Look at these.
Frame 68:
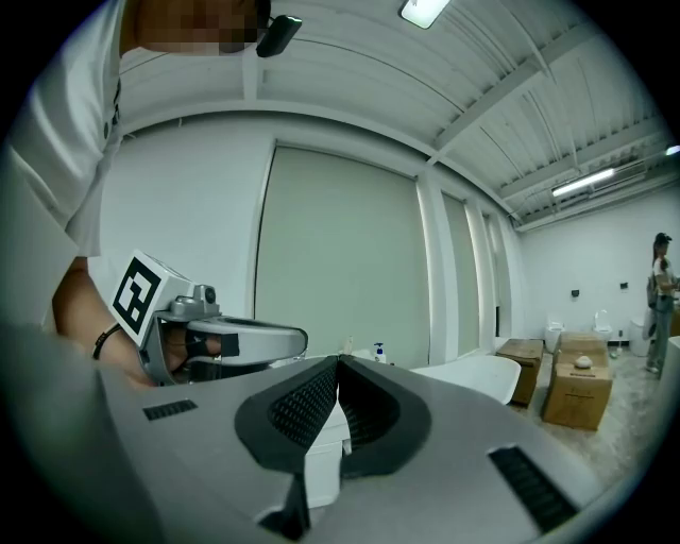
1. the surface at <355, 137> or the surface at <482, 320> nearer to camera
surface at <355, 137>
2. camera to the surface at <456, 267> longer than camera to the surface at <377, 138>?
Yes.
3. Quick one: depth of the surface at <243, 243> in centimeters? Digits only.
86
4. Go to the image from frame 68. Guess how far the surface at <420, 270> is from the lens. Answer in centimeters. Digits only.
152
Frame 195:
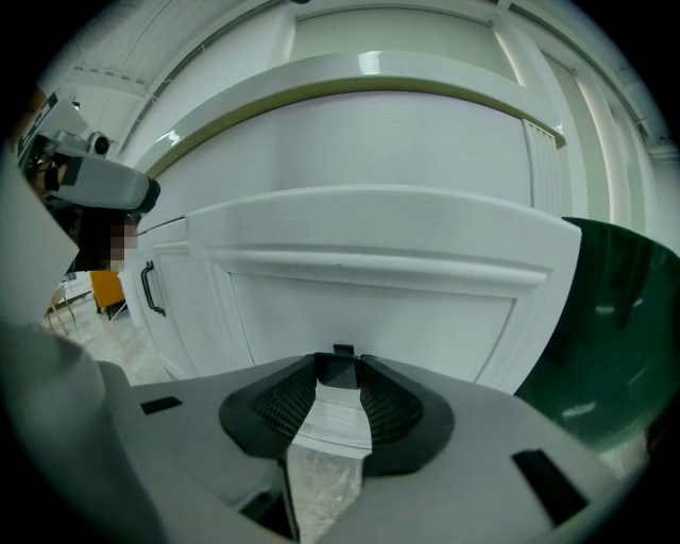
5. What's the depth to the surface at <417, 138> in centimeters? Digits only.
57
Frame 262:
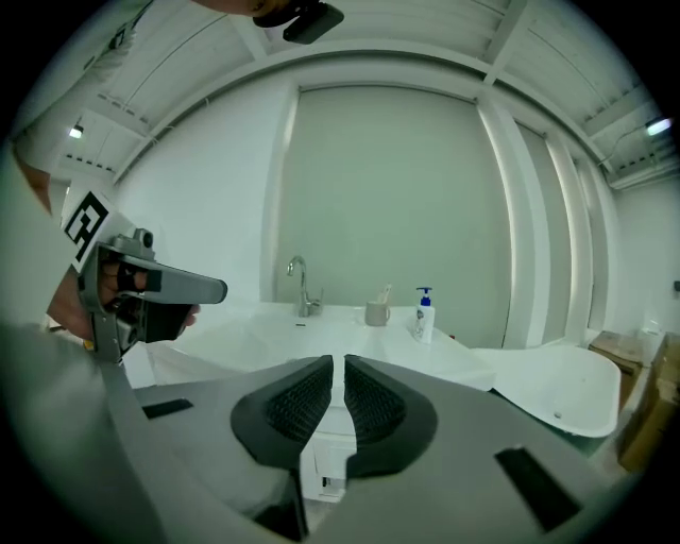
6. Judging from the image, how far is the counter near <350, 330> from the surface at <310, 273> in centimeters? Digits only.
44
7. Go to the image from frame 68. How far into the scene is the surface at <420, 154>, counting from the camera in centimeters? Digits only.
156
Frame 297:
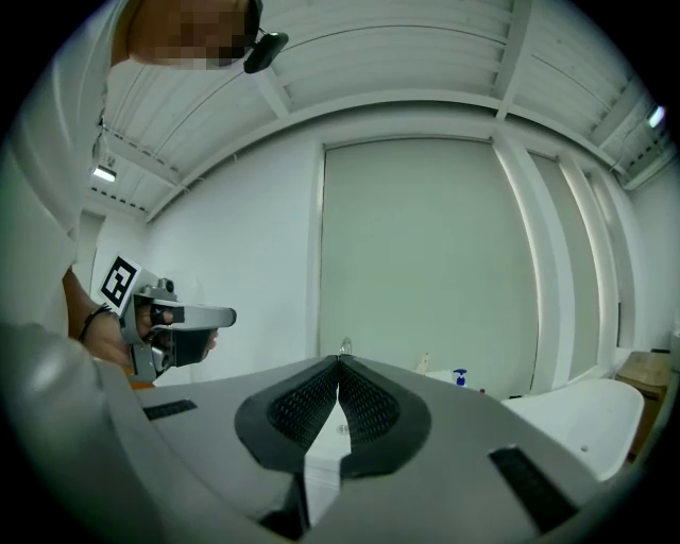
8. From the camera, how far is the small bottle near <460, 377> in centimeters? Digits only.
44
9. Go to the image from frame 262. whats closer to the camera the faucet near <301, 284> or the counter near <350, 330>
counter
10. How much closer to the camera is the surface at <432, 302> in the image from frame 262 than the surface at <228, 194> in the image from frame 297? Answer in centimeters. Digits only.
38
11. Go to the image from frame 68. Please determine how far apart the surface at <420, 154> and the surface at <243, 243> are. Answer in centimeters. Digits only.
212
